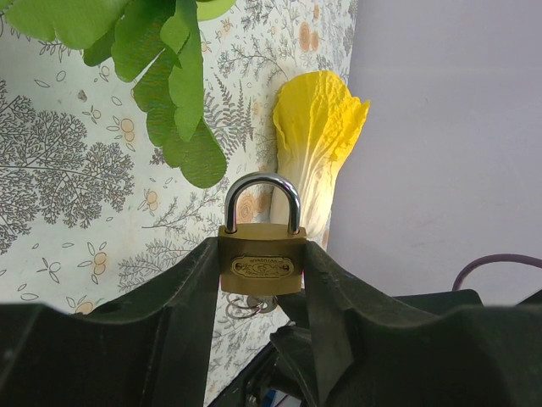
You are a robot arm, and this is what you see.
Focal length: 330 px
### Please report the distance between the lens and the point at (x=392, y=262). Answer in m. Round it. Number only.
0.72

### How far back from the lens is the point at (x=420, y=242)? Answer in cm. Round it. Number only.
69

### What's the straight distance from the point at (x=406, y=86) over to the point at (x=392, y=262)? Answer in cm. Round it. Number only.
37

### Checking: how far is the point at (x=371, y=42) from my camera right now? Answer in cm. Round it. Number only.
68

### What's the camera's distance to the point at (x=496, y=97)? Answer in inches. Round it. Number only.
24

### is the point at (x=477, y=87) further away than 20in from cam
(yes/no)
yes

